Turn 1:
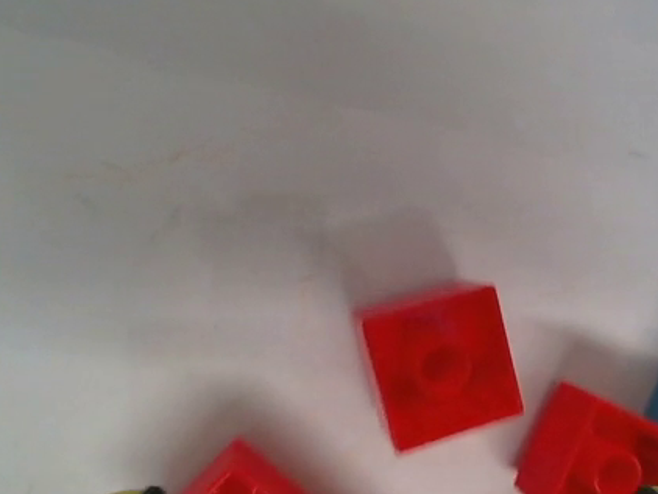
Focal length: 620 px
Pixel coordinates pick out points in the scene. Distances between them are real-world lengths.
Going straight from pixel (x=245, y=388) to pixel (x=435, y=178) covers 7.2 cm.
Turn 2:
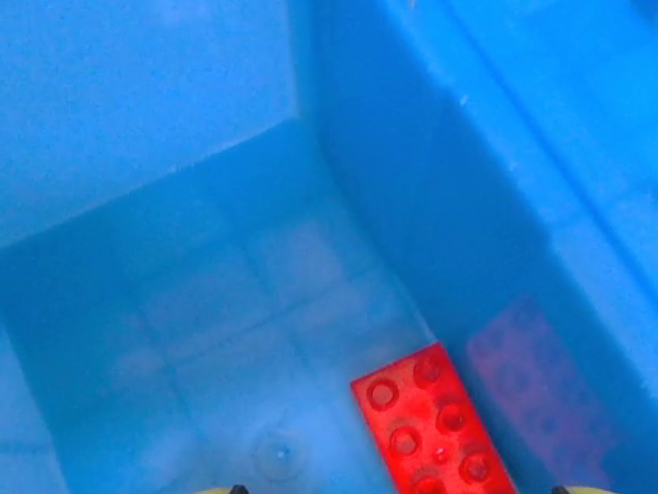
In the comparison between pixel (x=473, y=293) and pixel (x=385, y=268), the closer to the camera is pixel (x=473, y=293).
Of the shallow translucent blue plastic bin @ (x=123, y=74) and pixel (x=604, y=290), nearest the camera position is pixel (x=604, y=290).
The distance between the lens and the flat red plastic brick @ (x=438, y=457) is 17.7 cm.
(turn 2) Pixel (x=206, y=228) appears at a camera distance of 22.6 cm.
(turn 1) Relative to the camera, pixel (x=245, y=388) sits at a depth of 15.3 cm.
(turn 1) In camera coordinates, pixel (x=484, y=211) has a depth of 15.9 cm.
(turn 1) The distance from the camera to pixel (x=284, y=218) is 15.4 cm.
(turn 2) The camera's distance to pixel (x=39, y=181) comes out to 20.5 cm.
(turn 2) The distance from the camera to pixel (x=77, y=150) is 20.1 cm.
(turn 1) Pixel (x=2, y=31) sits 14.7 cm from the camera.
